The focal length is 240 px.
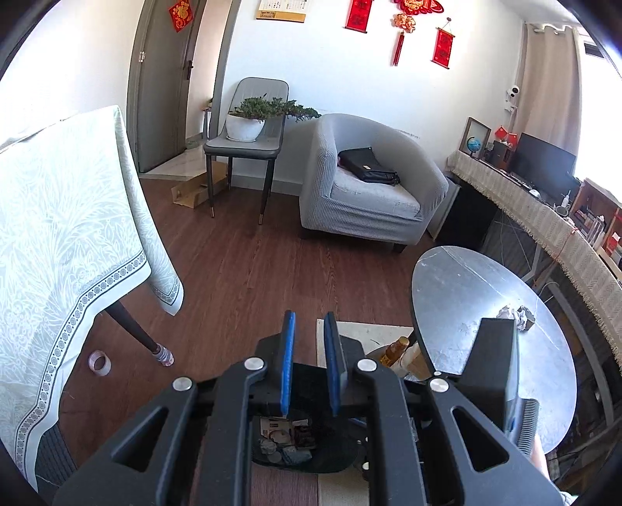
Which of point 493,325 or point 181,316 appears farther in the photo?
point 181,316

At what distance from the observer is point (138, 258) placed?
1.038 ft

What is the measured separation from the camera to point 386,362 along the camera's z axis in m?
0.608

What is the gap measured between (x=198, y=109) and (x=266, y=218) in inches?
79.68

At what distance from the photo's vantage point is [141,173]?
166.7 centimetres

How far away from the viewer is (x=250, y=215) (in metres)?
1.406

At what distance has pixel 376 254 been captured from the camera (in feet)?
4.362

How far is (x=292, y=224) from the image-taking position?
1409 millimetres

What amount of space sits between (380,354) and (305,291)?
17.49 inches

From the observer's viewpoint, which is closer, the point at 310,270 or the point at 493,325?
the point at 493,325

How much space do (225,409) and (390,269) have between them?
1.273 m

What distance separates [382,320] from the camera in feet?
3.127

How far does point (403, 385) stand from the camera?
0.071m

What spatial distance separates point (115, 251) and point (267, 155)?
981mm

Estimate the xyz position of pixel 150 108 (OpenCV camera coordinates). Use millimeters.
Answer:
(-1411, -1326, 1459)

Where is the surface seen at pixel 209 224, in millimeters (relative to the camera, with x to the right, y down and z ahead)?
(-562, -191, 1258)

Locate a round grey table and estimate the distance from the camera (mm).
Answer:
(467, 296), 343 mm

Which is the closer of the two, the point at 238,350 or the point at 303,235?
the point at 238,350
